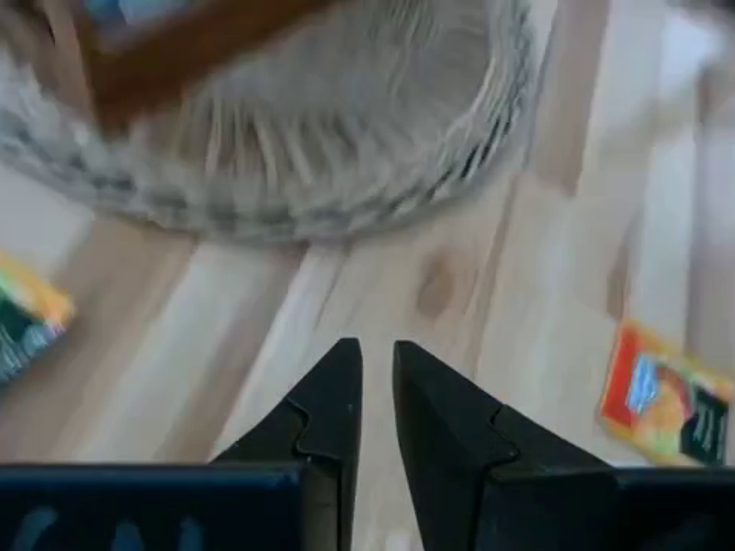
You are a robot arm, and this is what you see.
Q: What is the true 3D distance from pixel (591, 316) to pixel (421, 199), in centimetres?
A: 11.3 cm
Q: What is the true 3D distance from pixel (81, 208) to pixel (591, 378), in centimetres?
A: 25.3 cm
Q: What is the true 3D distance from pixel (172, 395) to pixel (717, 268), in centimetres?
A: 33.2 cm
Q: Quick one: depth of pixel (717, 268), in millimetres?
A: 325 mm
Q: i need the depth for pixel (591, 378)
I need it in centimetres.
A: 25.8 cm
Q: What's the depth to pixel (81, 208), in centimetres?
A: 19.8 cm
